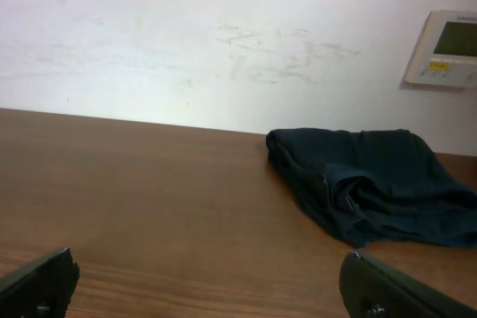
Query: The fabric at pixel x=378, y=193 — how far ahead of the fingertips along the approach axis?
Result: about 25.0 cm
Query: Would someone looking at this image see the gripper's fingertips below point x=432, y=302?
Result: no
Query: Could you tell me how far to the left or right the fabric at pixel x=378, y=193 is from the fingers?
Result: right 22.2 cm
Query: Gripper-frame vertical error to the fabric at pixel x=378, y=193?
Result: down 12.5 cm
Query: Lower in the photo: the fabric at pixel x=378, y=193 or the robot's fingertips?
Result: the robot's fingertips
